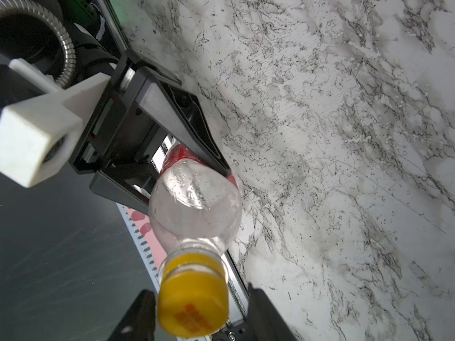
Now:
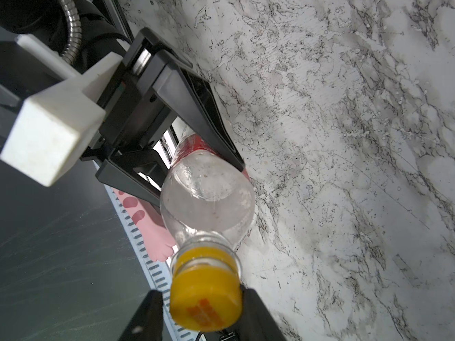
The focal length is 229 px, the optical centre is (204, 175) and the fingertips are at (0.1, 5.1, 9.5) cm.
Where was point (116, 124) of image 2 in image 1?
[107, 137]
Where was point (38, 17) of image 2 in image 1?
[40, 48]
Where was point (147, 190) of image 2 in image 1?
[140, 201]
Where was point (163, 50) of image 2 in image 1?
[145, 66]
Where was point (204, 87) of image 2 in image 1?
[190, 99]
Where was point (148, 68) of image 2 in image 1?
[131, 83]
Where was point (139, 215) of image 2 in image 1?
[147, 227]
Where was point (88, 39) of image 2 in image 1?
[84, 64]
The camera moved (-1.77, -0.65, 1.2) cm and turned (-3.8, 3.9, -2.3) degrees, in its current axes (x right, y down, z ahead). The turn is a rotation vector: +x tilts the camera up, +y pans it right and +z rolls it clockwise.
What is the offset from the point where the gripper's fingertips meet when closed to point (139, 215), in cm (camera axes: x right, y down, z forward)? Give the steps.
Match in image 1: (147, 227)
Lens distortion: small
Without the rotation = (147, 227) rotated by (3.8, -3.9, 2.3) degrees = (129, 209)
Disparity in x = 129 - 139 = -10 px
Pixels from centre = 129 - 204 = -75 px
Depth = (focal length * move right - pixels from centre * move ahead) / disparity = (229 * (-1.77) - (-75) * 1.2) / (-10) = (-405.33 - (-90)) / (-10) = -315.33 / (-10) = 31.5 cm
Right of the camera ≈ -8.9 cm
Down from the camera ≈ 5.1 cm
From the fingertips = (right, down, depth) - fingertips = (-8.9, 5.1, 31.5) - (0.1, 5.1, 9.5) = (-9.0, 0.0, 22.0) cm
Is that point where the fingertips would close? no
